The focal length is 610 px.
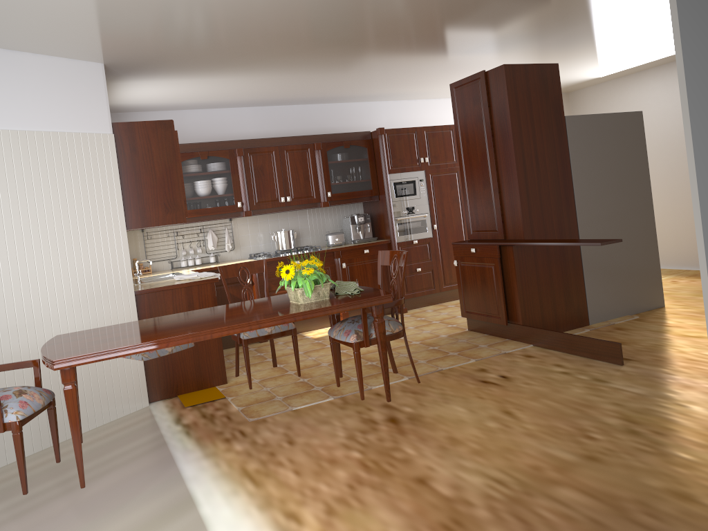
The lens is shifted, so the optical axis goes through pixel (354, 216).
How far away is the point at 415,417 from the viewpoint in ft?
11.3

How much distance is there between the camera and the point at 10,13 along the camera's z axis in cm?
319

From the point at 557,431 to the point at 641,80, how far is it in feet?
19.3

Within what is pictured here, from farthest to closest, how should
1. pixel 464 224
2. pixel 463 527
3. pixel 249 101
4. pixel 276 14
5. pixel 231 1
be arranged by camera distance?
pixel 464 224, pixel 249 101, pixel 276 14, pixel 231 1, pixel 463 527

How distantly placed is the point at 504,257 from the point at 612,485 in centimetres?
257

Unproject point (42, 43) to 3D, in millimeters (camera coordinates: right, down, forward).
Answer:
(-1904, -1056, 3736)

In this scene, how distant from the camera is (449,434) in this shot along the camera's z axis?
3160 mm

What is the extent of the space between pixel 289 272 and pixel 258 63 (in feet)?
7.60

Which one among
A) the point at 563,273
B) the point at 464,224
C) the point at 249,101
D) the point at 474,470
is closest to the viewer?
the point at 474,470

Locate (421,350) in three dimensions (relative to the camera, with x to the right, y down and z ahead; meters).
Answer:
(0.55, 1.08, 4.95)

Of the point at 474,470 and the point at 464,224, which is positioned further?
the point at 464,224

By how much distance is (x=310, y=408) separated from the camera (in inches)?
151

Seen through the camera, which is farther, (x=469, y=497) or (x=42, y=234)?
(x=42, y=234)

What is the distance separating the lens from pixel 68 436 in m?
3.84

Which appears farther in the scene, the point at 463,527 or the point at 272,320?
the point at 272,320

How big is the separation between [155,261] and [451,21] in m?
3.77

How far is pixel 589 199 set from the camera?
5.13m

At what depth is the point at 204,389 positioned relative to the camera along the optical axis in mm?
4573

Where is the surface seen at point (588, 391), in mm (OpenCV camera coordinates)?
(1355, 1014, 3538)

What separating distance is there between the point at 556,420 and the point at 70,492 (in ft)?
8.13

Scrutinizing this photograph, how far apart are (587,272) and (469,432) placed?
2.45 meters

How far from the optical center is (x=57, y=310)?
386 cm

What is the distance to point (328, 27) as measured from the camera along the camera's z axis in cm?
412
